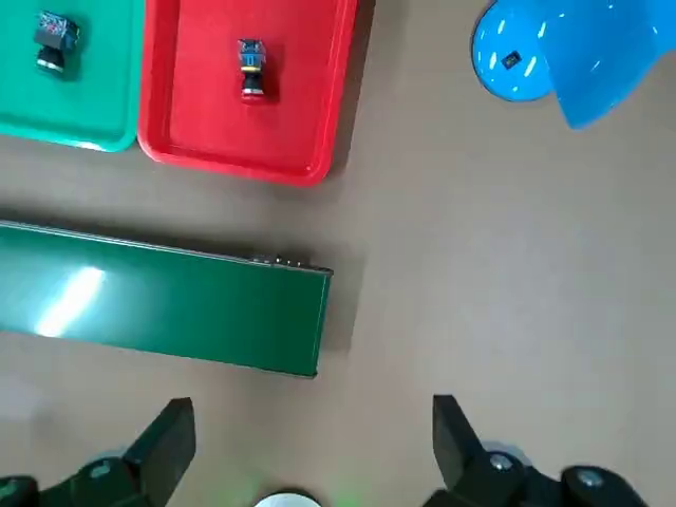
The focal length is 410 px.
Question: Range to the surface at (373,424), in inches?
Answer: That's 26.7 in.

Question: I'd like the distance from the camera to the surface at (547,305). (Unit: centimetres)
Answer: I'd estimate 63.5 cm.

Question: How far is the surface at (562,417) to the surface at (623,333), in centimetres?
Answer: They're about 17.1 cm apart.

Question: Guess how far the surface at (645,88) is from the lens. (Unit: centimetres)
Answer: 56.7 cm from the camera.

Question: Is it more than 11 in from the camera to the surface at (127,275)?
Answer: yes

